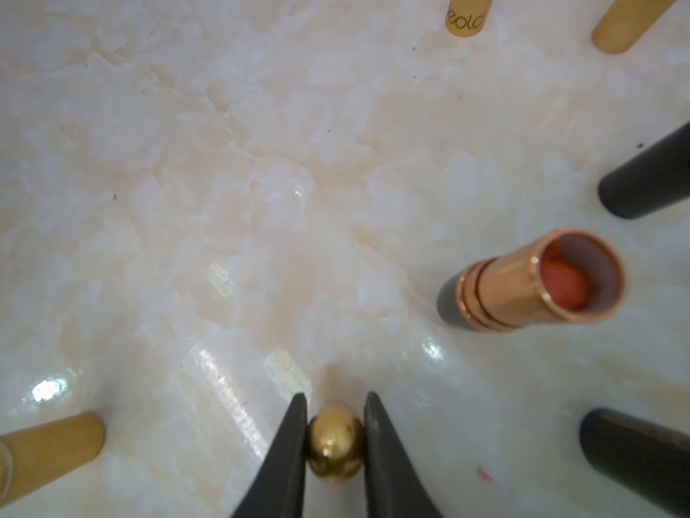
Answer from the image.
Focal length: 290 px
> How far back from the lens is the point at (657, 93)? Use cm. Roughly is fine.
It's roughly 13 cm from the lens.
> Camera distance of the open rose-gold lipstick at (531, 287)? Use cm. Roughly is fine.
Depth: 6 cm.
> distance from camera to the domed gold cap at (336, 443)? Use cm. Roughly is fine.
The depth is 8 cm.
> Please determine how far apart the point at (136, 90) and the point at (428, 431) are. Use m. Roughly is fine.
Roughly 0.21 m in a straight line.
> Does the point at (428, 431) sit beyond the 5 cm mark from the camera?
Yes.
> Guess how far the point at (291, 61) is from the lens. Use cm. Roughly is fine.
Depth: 15 cm.
